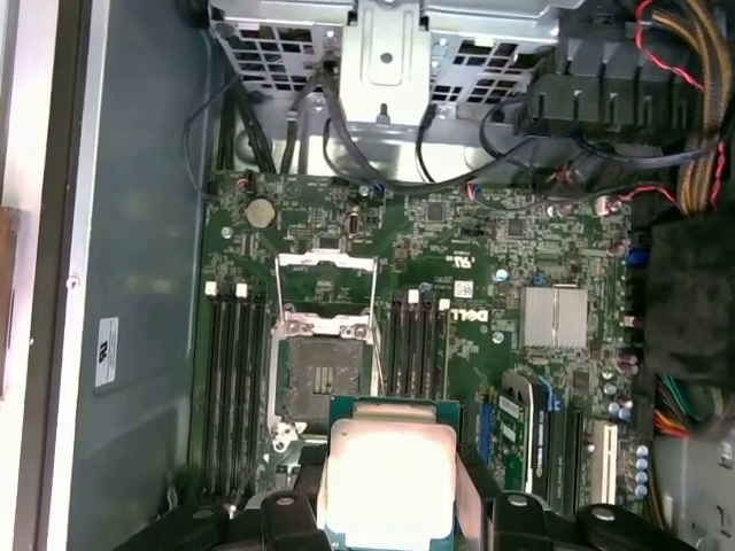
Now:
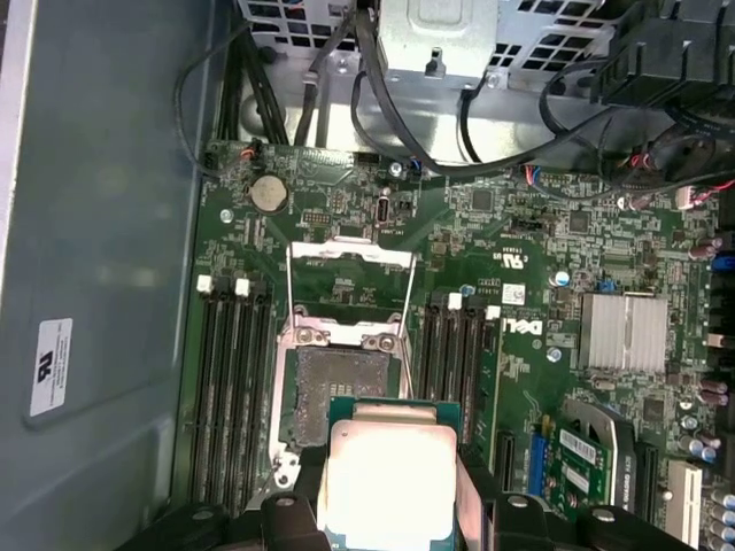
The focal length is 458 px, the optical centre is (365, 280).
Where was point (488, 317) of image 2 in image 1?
[440, 308]
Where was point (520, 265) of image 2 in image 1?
[469, 265]
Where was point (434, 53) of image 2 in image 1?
[382, 107]
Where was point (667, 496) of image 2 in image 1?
[591, 448]
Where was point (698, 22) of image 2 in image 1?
[585, 76]
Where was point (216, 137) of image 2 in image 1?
[215, 166]
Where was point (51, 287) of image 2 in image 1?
[105, 295]
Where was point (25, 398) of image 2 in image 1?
[92, 374]
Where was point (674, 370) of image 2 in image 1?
[597, 347]
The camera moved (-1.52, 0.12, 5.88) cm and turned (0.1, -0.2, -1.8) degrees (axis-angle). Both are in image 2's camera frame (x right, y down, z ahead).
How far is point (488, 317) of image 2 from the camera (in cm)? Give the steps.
Match in image 1: (440, 308)
Lens distortion: small
Corrected for the turn = (440, 308) rotated by (-0.1, 0.2, 1.8) degrees = (441, 311)
Shift in x = 441 - 488 = -47 px
Pixels from centre = 441 - 365 = 76 px
Depth = (focal length * move right - pixels from centre * move ahead) / shift = (458 * (-1.52) - 76 * 5.88) / (-47) = (-696.16 - 446.88) / (-47) = -1143.04 / (-47) = 24.3 cm
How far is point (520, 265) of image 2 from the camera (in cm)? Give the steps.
Match in image 1: (469, 265)
Lens distortion: small
Corrected for the turn = (469, 265) rotated by (-0.1, 0.2, 1.8) degrees = (471, 269)
Shift in x = 471 - 520 = -49 px
Pixels from centre = 471 - 365 = 106 px
Depth = (focal length * move right - pixels from centre * move ahead) / shift = (458 * (-1.52) - 106 * 5.88) / (-49) = (-696.16 - 623.28) / (-49) = -1319.44 / (-49) = 26.9 cm
